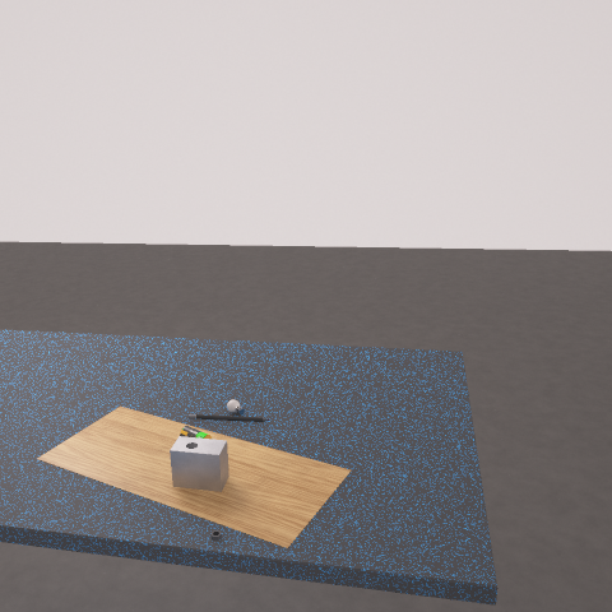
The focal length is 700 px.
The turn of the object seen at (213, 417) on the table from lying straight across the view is 5 degrees.
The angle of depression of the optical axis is 19 degrees.
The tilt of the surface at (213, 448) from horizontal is 1 degree.
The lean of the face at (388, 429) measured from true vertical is 90 degrees.
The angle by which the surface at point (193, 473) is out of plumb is 0 degrees.
